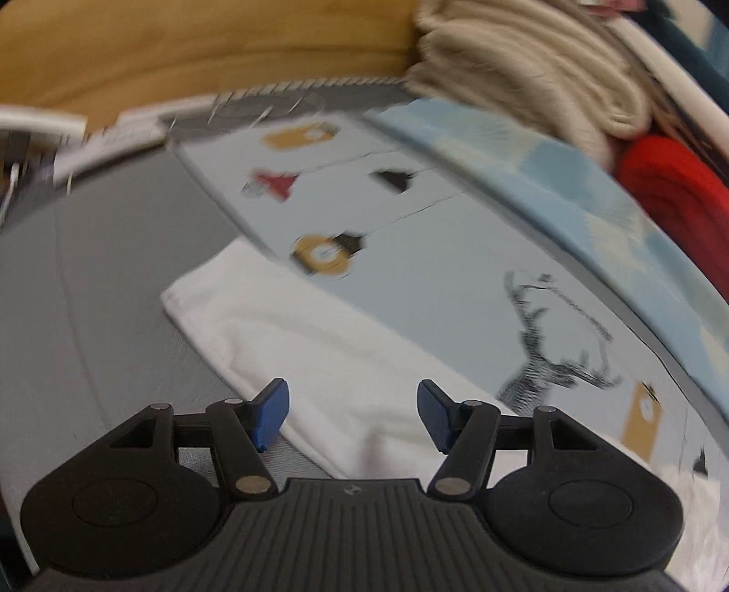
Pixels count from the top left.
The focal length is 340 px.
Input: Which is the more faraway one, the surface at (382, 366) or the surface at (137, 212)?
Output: the surface at (137, 212)
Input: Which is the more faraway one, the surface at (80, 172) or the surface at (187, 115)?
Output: the surface at (187, 115)
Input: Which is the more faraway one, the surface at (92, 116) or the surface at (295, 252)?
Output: the surface at (92, 116)
